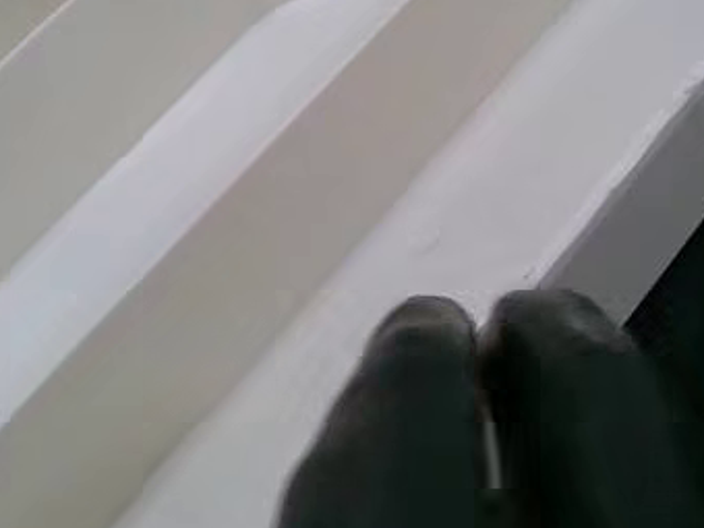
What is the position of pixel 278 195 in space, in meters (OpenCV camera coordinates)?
(-0.011, -0.011, 0.133)

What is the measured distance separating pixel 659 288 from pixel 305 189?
57mm

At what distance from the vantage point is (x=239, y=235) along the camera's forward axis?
0.13 m

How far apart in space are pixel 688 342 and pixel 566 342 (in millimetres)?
55

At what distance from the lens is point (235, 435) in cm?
12.9

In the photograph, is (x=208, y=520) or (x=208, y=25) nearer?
(x=208, y=520)

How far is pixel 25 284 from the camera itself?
0.18m

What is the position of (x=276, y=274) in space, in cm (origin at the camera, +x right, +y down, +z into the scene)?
(-1.2, 0.2, 13.4)

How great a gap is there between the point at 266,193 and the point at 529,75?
0.05 meters

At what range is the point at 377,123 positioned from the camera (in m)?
0.14

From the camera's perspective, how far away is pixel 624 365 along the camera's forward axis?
0.07 m

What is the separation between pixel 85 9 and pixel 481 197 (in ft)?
0.29

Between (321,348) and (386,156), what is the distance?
0.111 feet

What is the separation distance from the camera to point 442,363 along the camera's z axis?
6.9 cm

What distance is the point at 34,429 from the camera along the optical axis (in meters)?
0.12

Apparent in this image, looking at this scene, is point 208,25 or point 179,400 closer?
point 179,400

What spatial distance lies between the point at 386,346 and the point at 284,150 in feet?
0.21

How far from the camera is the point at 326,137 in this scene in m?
0.13

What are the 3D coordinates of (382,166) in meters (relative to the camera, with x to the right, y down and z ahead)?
(0.005, -0.016, 0.139)

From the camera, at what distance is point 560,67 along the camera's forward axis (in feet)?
0.46
